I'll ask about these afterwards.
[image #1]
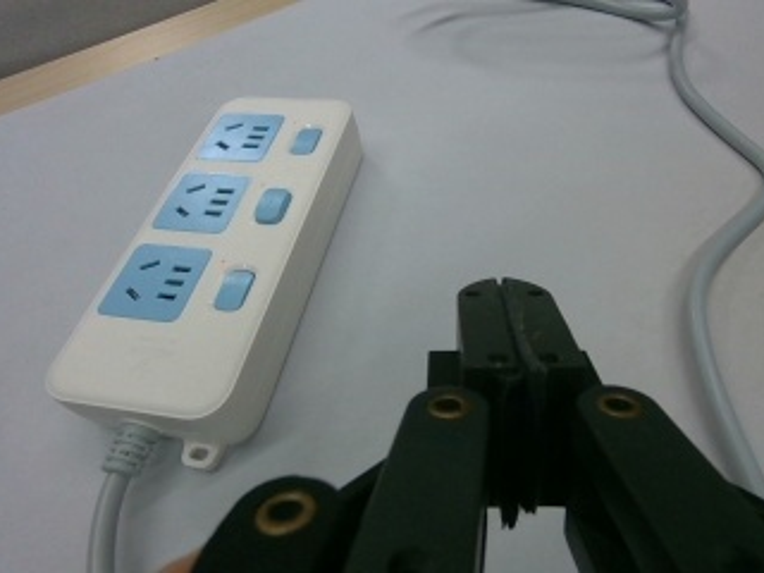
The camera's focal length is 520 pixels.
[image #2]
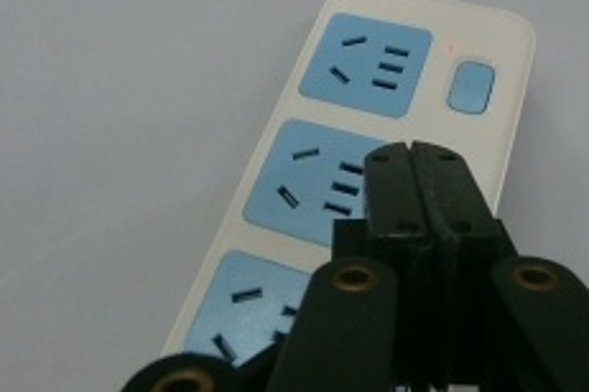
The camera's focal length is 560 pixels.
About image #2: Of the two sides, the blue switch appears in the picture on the right.
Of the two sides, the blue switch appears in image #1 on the left.
